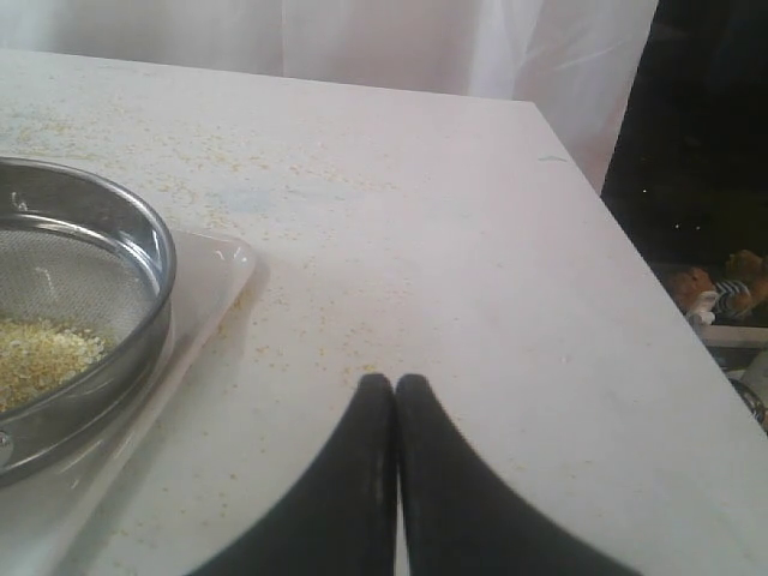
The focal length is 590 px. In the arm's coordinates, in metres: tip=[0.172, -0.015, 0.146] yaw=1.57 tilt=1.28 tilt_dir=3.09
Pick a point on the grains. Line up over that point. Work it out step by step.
Grains: at (42, 355)
Spot straight below the gripper: below the image
Offset right in the image ≈ -0.154 m
Offset up in the image ≈ 0.146 m
Image right, in the arm's axes = (cos(yaw), sin(yaw)) = (cos(1.57), sin(1.57)) = (0.001, 1.000)
Image up, in the arm's axes = (-sin(yaw), cos(yaw)) = (-1.000, 0.001)
Move = offset right × image right + offset up × image up = -0.154 × (0.001, 1.000) + 0.146 × (-1.000, 0.001) = (-0.146, -0.154) m
Target = tip + move = (0.172, -0.015) + (-0.146, -0.154) = (0.026, -0.169) m
Distance to move = √((-0.146)² + (-0.154)²) = 0.212 m
Lined up to begin with (within 0.02 m)? 0.212 ≥ 0.02, so no
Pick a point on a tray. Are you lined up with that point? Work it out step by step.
Tray: at (222, 270)
Spot straight below the gripper: below the image
Offset right in the image ≈ -0.080 m
Offset up in the image ≈ 0.234 m
Image right, in the arm's axes = (cos(yaw), sin(yaw)) = (cos(1.57), sin(1.57)) = (0.001, 1.000)
Image up, in the arm's axes = (-sin(yaw), cos(yaw)) = (-1.000, 0.001)
Move = offset right × image right + offset up × image up = -0.080 × (0.001, 1.000) + 0.234 × (-1.000, 0.001) = (-0.234, -0.080) m
Target = tip + move = (0.172, -0.015) + (-0.234, -0.080) = (-0.062, -0.095) m
Distance to move = √((-0.234)² + (-0.080)²) = 0.247 m
Lined up (within 0.02 m)? 0.247 ≥ 0.02, so no
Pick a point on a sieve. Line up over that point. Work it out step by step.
Sieve: at (144, 245)
Spot straight below the gripper: below the image
Offset right in the image ≈ -0.126 m
Offset up in the image ≈ 0.226 m
Image right, in the arm's axes = (cos(yaw), sin(yaw)) = (cos(1.57), sin(1.57)) = (0.001, 1.000)
Image up, in the arm's axes = (-sin(yaw), cos(yaw)) = (-1.000, 0.001)
Move = offset right × image right + offset up × image up = -0.126 × (0.001, 1.000) + 0.226 × (-1.000, 0.001) = (-0.226, -0.126) m
Target = tip + move = (0.172, -0.015) + (-0.226, -0.126) = (-0.054, -0.141) m
Distance to move = √((-0.226)² + (-0.126)²) = 0.259 m
Lined up to begin with (within 0.02 m)? 0.259 ≥ 0.02, so no
